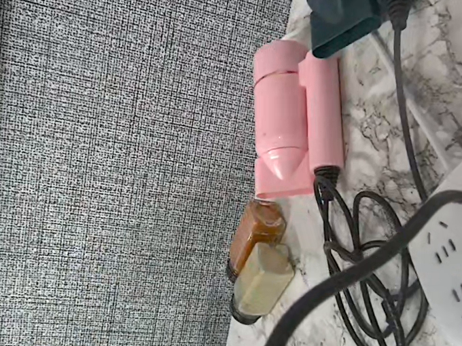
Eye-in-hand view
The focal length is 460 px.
<question>Measure longest side of the pink blow dryer at (299, 98). In m, please.</question>
<answer>0.157</answer>
<question>Quick one: depth of the pink blow dryer at (299, 98)? In m, please.</question>
<answer>0.479</answer>
